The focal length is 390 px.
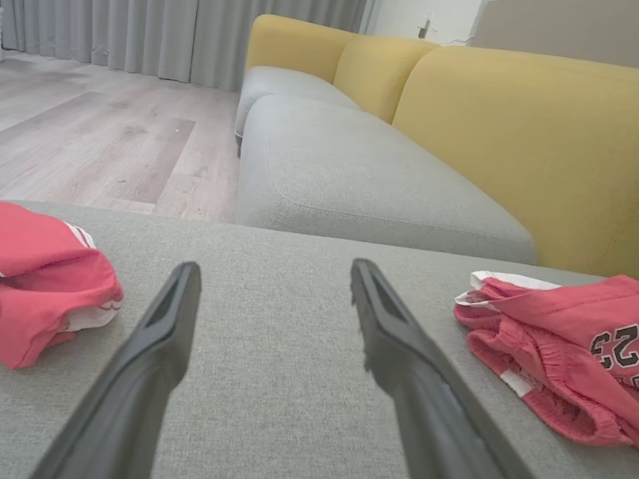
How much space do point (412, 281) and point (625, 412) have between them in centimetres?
19.8

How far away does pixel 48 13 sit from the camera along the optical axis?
2.951m

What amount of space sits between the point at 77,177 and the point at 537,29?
1.701m

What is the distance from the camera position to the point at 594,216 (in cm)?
76.3

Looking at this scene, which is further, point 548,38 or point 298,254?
point 548,38

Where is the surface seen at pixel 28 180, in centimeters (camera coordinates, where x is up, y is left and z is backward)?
(19.3, 94.4, -114.6)

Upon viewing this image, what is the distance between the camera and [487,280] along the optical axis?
0.334 m

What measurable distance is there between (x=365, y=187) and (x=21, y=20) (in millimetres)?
3810

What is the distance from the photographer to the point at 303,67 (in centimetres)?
271.7

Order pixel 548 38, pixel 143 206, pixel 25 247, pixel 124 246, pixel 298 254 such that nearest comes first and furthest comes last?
pixel 25 247 < pixel 124 246 < pixel 298 254 < pixel 143 206 < pixel 548 38

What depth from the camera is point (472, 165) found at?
3.684 feet

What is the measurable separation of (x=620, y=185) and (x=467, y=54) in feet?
2.626

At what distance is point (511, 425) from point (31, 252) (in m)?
0.332

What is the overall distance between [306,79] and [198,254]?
2158 millimetres

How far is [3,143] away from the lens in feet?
4.388

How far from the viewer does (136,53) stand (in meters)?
3.231

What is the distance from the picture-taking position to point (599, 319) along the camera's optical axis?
286 mm

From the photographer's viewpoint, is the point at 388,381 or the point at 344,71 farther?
the point at 344,71

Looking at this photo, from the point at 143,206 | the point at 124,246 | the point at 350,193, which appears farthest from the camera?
the point at 143,206

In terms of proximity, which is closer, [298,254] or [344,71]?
[298,254]

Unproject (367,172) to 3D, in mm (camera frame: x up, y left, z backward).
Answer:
(137, -95, -809)

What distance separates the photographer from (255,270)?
0.367 metres

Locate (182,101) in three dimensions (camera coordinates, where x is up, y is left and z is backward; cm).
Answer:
(97.7, 96.9, -264.7)
